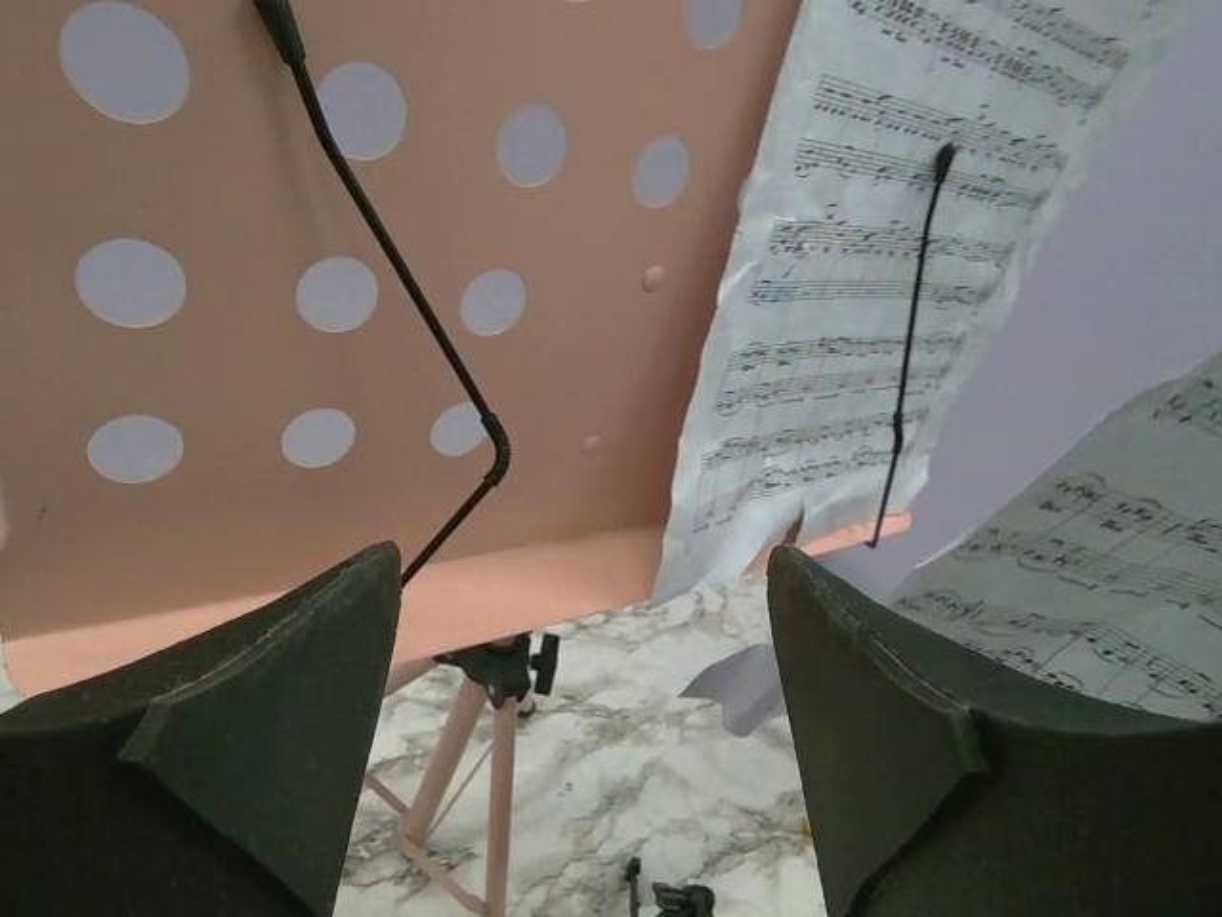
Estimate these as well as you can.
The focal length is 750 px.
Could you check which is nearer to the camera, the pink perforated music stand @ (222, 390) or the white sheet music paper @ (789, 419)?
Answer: pink perforated music stand
